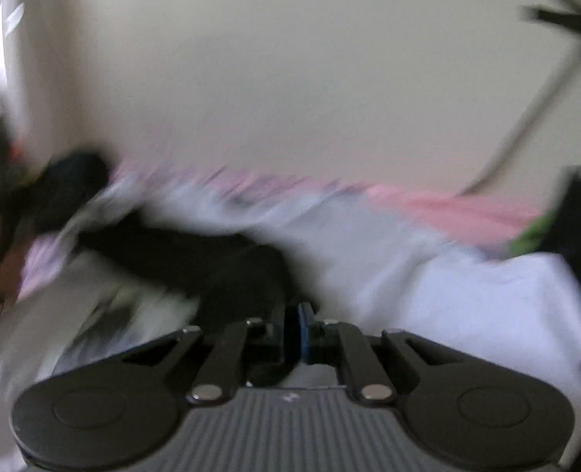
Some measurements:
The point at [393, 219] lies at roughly 0.322 meters from the camera.
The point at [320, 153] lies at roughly 0.424 meters from the camera.
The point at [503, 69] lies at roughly 0.230 meters from the camera.
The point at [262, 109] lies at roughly 0.427 meters from the camera.
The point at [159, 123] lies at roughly 0.547 meters from the camera.
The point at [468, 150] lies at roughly 0.310 meters from the camera.
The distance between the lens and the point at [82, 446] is 0.032 meters.
